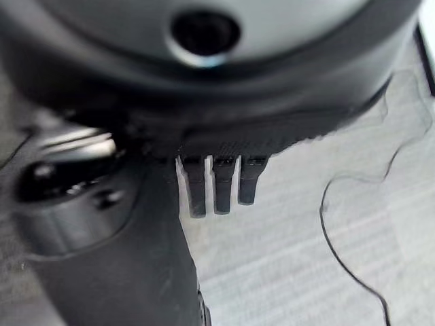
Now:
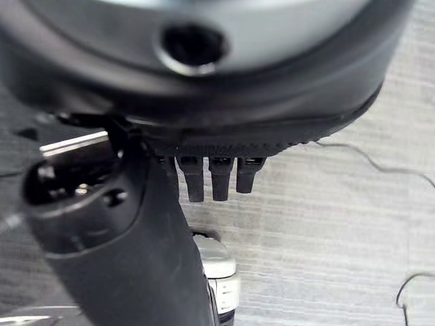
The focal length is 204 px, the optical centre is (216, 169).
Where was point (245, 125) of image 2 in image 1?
on the gripper
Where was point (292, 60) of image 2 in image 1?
moved
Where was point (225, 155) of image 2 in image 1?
on the gripper
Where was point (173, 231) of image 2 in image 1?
on the gripper
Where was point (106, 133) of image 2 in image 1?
moved
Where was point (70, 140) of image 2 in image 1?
moved
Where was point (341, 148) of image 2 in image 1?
hidden
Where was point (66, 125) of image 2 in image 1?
moved
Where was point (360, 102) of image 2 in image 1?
on the gripper
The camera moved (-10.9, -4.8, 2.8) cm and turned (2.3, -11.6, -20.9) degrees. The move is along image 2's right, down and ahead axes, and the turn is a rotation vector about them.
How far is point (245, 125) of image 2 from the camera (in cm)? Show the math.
In image 1: it moves with the camera, so can't triangulate
Estimated depth ~ 6.8 cm
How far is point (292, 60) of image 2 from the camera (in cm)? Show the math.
In image 1: it moved, so can't triangulate
Estimated depth ~ 5.1 cm
